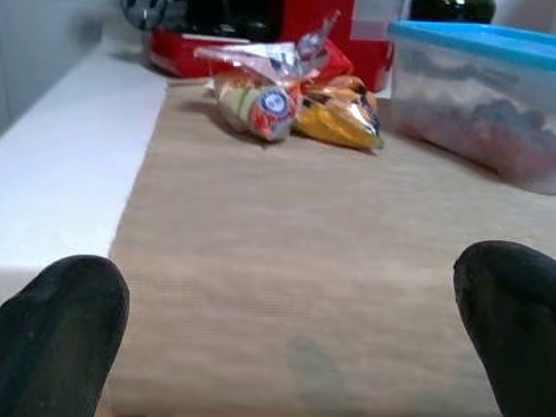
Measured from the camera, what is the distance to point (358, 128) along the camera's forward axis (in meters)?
0.368

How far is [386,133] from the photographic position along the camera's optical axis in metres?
0.413

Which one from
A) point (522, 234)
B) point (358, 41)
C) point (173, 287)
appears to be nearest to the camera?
point (173, 287)

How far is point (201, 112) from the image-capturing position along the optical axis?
0.409 m

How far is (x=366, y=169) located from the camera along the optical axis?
34.2 centimetres

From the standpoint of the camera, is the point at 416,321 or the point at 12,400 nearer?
the point at 12,400

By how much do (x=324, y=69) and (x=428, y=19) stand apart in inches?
12.98

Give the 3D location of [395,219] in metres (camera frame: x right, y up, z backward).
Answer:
(0.060, -0.006, -0.280)

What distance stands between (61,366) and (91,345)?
13 millimetres

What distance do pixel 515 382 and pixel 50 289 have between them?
0.236 ft

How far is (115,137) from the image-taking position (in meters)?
0.345

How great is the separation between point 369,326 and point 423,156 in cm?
19.1

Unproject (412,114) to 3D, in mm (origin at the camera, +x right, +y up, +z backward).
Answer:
(101, 71, -413)

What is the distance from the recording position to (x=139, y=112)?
397mm

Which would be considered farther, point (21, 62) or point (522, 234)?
point (21, 62)

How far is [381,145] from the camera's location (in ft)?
1.220

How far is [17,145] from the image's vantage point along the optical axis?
1.020ft

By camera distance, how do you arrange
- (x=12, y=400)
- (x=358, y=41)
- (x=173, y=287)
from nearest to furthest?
1. (x=12, y=400)
2. (x=173, y=287)
3. (x=358, y=41)

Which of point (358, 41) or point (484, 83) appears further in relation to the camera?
point (358, 41)

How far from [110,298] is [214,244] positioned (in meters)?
0.142

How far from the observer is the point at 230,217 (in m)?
0.259

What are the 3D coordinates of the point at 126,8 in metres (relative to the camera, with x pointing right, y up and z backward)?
(-0.152, 0.200, -0.534)

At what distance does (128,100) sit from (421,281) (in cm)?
28.9
